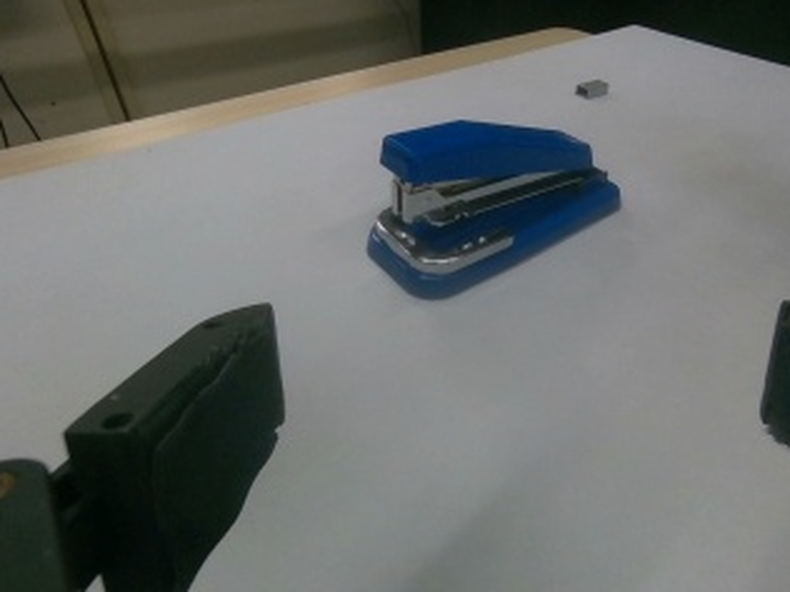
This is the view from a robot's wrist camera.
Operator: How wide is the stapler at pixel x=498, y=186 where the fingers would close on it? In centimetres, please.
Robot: roughly 7cm
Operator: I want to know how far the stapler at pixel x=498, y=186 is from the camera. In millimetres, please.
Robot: That's 247mm.
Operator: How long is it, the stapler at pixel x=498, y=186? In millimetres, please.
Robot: Roughly 110mm at its longest.
